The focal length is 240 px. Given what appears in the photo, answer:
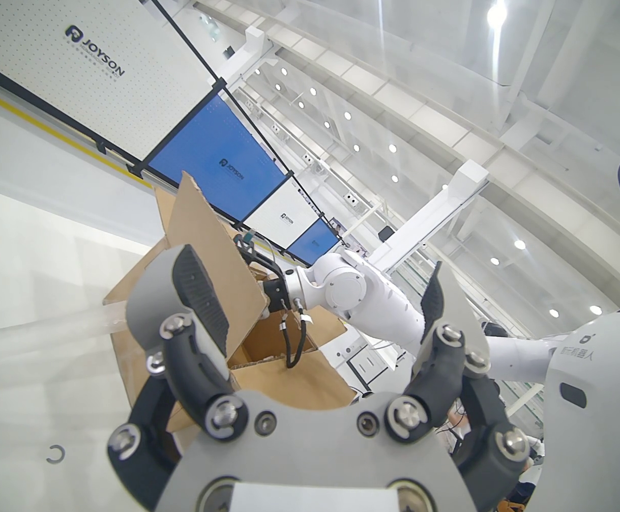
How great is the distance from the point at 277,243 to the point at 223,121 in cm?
237.2

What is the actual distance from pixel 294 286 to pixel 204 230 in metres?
0.165

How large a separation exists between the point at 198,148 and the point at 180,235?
2.509m

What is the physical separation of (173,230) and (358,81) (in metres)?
6.495

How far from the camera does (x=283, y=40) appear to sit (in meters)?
5.962

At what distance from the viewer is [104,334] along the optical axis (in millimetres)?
351

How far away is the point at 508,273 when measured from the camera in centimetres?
563.0

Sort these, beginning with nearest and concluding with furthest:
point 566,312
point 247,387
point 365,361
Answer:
point 247,387, point 365,361, point 566,312

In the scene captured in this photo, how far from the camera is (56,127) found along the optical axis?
1662 mm

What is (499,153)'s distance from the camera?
4297 millimetres

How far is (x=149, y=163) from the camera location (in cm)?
225.3

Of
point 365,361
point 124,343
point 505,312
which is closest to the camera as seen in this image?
point 124,343

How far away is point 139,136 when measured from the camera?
2.039m

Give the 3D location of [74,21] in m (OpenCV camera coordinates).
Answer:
(-1.465, -1.445, 1.321)

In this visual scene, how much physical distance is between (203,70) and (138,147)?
2.848 feet

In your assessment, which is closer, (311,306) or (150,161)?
(311,306)

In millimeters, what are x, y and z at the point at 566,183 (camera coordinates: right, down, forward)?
(4541, -1283, 3837)

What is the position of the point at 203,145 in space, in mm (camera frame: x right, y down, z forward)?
(-1072, -1112, 2426)

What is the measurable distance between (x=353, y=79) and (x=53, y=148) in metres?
5.787

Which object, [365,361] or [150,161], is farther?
[365,361]

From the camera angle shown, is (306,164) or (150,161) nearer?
(150,161)

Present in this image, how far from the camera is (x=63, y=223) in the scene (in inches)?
17.28

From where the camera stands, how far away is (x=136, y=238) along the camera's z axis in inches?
65.05
